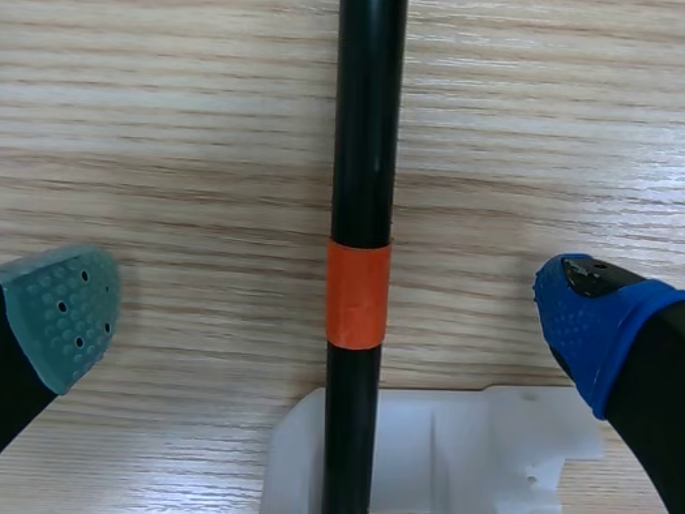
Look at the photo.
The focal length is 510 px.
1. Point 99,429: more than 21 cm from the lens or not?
No
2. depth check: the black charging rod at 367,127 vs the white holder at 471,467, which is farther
The white holder
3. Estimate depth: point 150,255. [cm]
13 cm
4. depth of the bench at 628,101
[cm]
11 cm
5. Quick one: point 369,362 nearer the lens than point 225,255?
Yes
